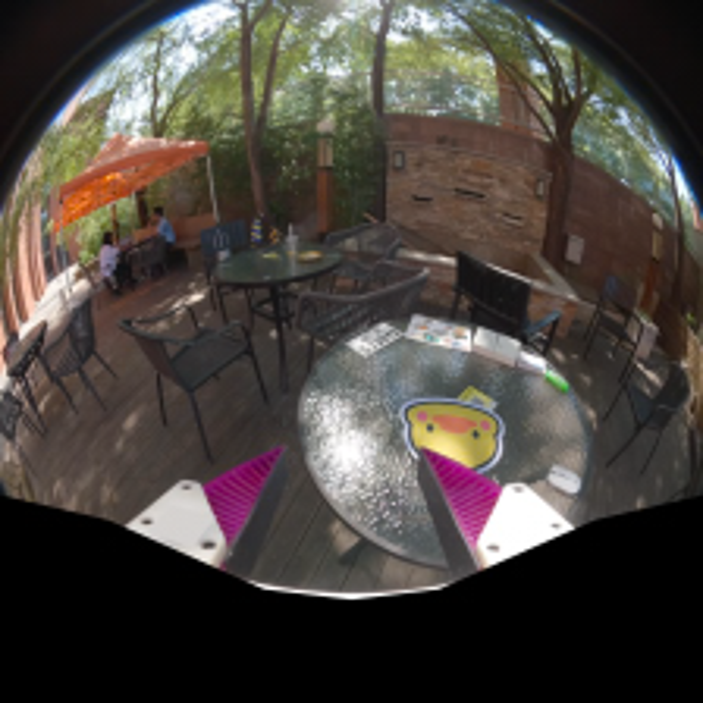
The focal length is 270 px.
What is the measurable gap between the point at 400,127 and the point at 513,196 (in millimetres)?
2039

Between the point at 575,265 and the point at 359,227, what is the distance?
12.381ft

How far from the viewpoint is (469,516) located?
0.08 meters

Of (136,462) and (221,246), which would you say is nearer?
(136,462)

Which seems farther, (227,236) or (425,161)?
(425,161)

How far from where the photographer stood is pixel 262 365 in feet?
6.30

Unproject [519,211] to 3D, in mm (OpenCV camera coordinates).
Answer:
(2535, -2102, 3174)

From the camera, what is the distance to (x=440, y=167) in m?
3.30

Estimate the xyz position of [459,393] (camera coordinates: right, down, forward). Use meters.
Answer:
(0.267, 0.107, 0.640)

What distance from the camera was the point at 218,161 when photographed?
3.39 m

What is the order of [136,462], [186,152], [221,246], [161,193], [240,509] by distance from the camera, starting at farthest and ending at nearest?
1. [161,193]
2. [186,152]
3. [221,246]
4. [136,462]
5. [240,509]

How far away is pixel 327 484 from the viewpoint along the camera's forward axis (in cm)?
45.0

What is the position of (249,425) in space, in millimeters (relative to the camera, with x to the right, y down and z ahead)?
(-592, 431, 1472)

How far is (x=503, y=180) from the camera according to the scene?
3.01 meters

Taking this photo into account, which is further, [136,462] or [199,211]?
[199,211]

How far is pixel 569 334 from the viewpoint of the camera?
229.1cm

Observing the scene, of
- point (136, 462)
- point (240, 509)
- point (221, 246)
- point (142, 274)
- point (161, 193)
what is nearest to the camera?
point (240, 509)

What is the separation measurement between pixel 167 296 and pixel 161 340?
2758 mm

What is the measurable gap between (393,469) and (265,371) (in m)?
1.56

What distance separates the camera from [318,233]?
144.83 inches

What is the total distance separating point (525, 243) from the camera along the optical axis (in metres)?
3.39

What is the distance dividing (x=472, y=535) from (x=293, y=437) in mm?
1453

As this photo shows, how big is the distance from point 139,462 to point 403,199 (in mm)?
4550
